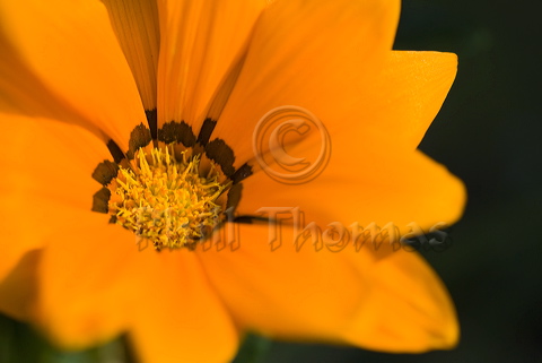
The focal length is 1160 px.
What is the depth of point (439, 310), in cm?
13.8
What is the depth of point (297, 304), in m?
0.131
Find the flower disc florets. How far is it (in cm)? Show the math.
Position in the image: (166, 198)
Opposite edges: (108, 186), (221, 208)
Span in the image = √((221 − 108)² + (208 − 186)²) = 115 px
Real span ≈ 1.7 cm
Distance from the camera = focal length × real span / span in the image = 1160 × 1.7 / 115 = 17.1 cm
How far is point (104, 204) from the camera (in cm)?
15.6
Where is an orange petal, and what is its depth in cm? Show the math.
Position in the image: (332, 293)
Opposite edges: (203, 264), (454, 318)
Span in the image = √((454 − 203)² + (318 − 264)²) = 257 px
Real span ≈ 3.0 cm
Distance from the camera = focal length × real span / span in the image = 1160 × 3.0 / 257 = 13.5 cm
